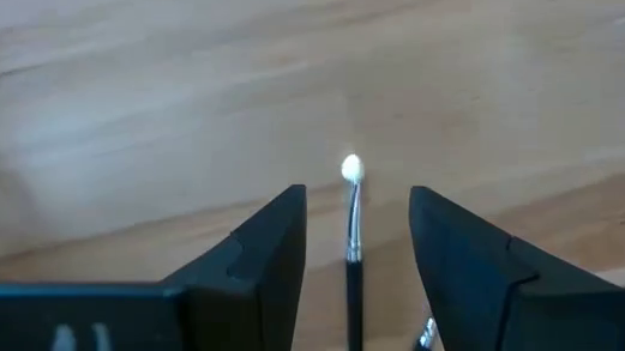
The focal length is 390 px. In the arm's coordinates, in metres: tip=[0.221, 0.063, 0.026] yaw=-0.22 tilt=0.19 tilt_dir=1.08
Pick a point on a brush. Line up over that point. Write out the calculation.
Brush: at (352, 234)
Going straight down, the gripper lands at: (354, 180)
Offset right in the picture ~ -0.001 m
Offset up in the picture ~ -0.021 m
Picture right, in the arm's axes = (cos(yaw), sin(yaw)) = (cos(-0.22), sin(-0.22)) = (0.976, -0.218)
Picture up, in the arm's axes = (-sin(yaw), cos(yaw)) = (0.218, 0.976)
Move = offset right * picture right + offset up * picture up = -0.001 * (0.976, -0.218) + (-0.021) * (0.218, 0.976) = (-0.006, -0.020) m
New position = tip + move = (0.221, 0.063) + (-0.006, -0.020) = (0.215, 0.043) m
Distance to move = sqrt((-0.006)**2 + (-0.020)**2) = 0.021 m
Lined up to begin with (within 0.02 m)? 0.021 >= 0.02, so no
